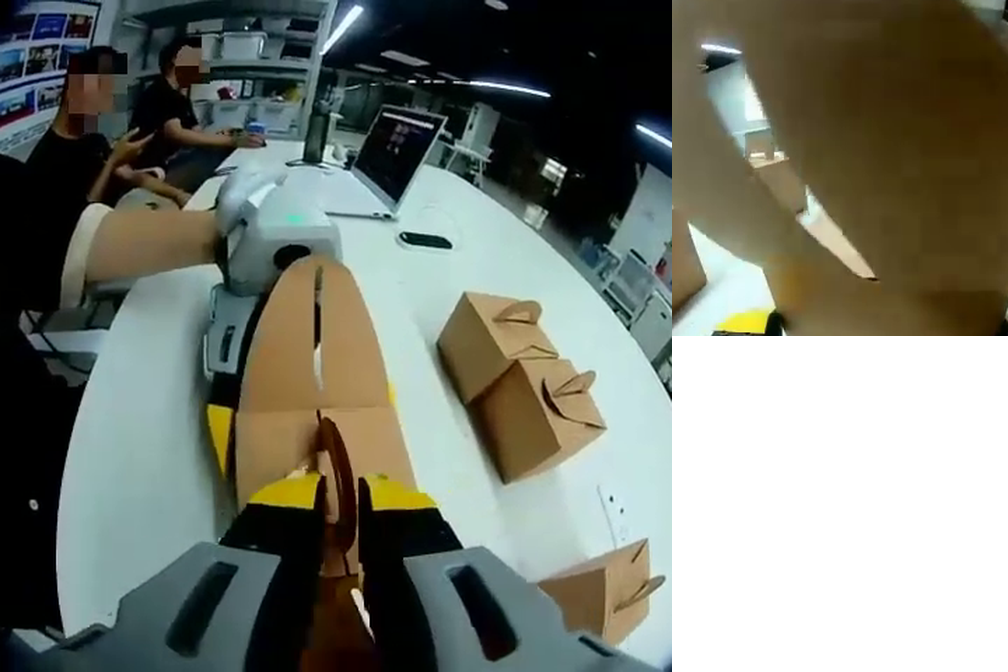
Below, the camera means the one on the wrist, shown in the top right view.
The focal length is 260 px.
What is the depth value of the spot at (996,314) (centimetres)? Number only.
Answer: 7.0
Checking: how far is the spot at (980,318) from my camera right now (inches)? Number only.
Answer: 2.8
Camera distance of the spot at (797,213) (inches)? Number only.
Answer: 14.7
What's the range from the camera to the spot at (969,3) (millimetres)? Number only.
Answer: 132
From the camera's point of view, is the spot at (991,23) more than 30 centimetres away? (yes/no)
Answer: no
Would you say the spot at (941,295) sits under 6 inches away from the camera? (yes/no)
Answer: yes
